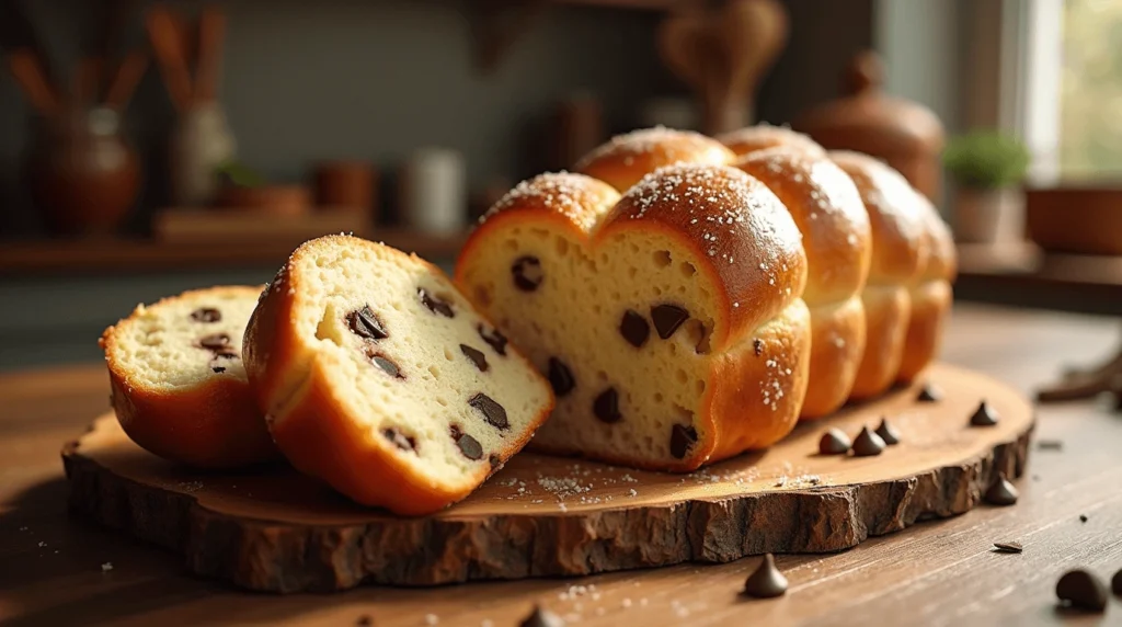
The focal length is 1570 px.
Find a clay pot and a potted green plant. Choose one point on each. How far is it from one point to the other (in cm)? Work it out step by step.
Clay pot: at (83, 172), depth ≈ 155.5 cm
Potted green plant: at (986, 184), depth ≈ 158.3 cm
Offset across the image ≈ 90.0 cm
Depth offset = 158.3 − 155.5 = 2.8 cm
Distance = √(offset across the image² + depth offset²) = √(90.0² + 2.8²) = 90.0 cm
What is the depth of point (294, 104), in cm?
181.4
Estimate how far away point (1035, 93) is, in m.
1.845
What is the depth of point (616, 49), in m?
2.093
